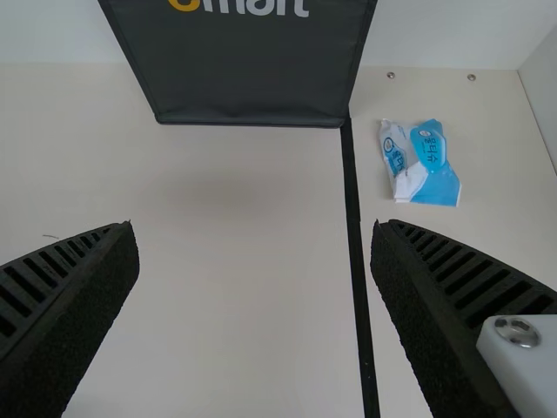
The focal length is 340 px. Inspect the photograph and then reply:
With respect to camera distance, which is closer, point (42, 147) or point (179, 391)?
point (179, 391)

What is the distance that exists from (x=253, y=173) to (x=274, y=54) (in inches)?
6.48

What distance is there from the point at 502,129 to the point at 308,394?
49.5 cm

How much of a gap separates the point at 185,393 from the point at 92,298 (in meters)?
0.35

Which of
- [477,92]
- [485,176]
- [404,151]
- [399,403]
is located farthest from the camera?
[477,92]

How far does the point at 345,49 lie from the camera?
0.41 metres

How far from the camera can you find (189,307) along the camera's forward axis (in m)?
0.42

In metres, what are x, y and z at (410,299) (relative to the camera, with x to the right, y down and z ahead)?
(0.033, 0.023, 0.085)

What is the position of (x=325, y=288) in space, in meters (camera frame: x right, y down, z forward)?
(0.059, 0.101, 0.432)

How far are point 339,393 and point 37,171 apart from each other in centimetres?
51.3

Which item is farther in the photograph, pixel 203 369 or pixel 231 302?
pixel 231 302

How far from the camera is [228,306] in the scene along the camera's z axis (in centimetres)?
42.2

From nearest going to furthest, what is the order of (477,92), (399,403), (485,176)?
(399,403)
(485,176)
(477,92)

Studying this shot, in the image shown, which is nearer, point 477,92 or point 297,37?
point 297,37

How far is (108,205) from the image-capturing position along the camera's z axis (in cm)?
47.8

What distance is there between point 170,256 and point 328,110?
0.31 m

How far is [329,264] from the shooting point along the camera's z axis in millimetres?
446

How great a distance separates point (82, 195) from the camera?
19.10 inches

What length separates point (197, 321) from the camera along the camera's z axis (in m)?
0.41

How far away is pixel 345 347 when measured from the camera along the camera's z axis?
15.88 inches

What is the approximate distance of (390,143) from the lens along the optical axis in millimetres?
496

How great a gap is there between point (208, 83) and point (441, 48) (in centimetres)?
39.4

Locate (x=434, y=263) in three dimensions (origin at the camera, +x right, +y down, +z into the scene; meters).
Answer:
(0.040, 0.014, 0.088)
